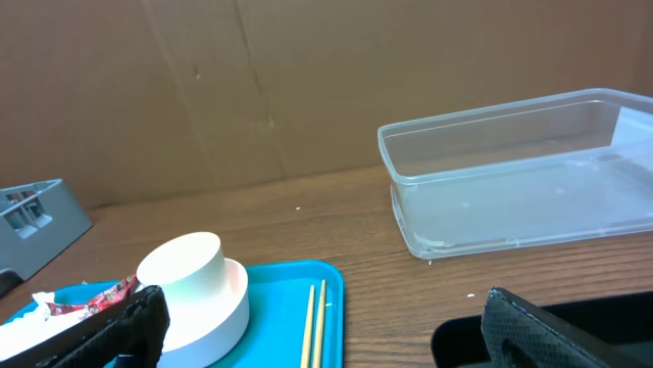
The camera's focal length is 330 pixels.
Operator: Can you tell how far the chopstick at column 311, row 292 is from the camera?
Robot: 35 cm
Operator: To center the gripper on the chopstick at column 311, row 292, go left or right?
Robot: Left
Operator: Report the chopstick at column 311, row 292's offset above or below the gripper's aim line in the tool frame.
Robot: Down: 18 cm
